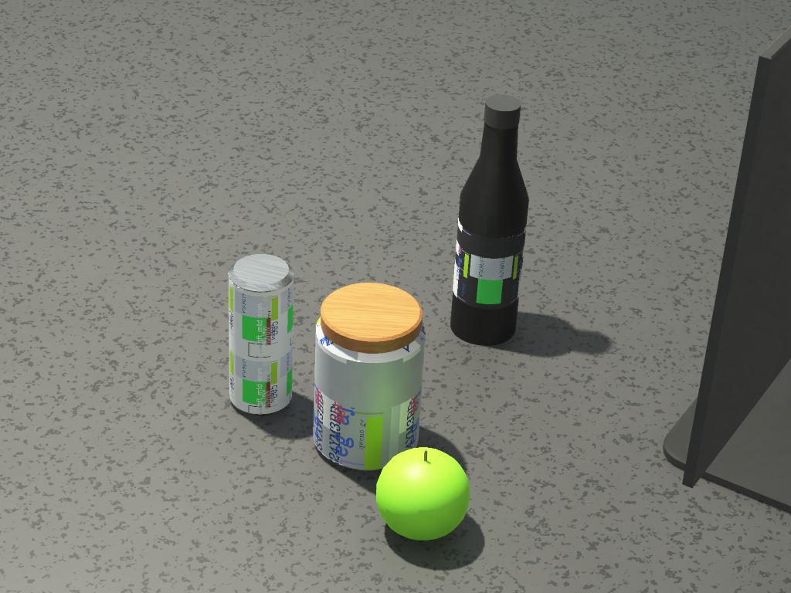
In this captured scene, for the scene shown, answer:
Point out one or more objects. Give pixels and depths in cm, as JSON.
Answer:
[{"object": "bottle", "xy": [491, 232], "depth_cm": 151.7}, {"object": "jar", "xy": [368, 375], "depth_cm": 137.2}]

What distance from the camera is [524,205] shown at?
151.8 centimetres

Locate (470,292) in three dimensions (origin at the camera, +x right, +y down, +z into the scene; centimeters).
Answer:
(6.6, -0.4, 155.8)

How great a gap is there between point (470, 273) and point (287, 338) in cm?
19.0

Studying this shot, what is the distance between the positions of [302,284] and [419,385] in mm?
274

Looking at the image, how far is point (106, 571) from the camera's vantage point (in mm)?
1323

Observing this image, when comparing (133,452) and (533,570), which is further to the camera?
(133,452)

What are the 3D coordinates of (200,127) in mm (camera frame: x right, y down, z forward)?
(-210, -182, 1893)

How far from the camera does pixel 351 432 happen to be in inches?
55.37

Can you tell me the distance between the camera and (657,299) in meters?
1.659

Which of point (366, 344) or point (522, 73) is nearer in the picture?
point (366, 344)

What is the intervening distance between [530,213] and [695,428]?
595 millimetres

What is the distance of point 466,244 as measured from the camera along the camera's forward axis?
153.6 cm

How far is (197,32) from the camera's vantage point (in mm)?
2082

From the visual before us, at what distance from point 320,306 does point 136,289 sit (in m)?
0.172

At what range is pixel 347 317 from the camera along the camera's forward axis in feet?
4.525

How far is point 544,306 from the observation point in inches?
64.59

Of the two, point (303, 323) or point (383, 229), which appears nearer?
point (303, 323)
